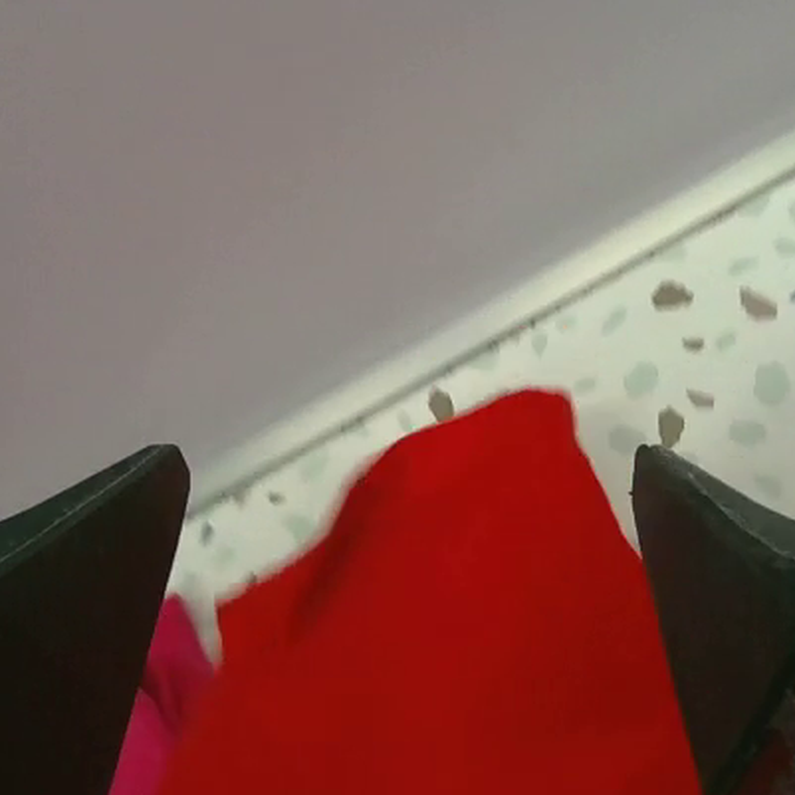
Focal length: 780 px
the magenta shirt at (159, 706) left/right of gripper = left
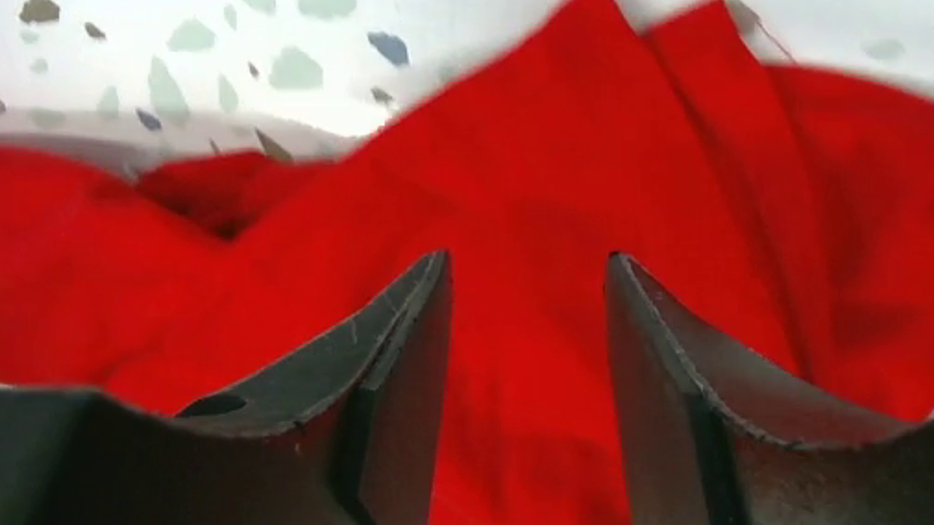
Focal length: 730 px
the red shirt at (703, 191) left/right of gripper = right
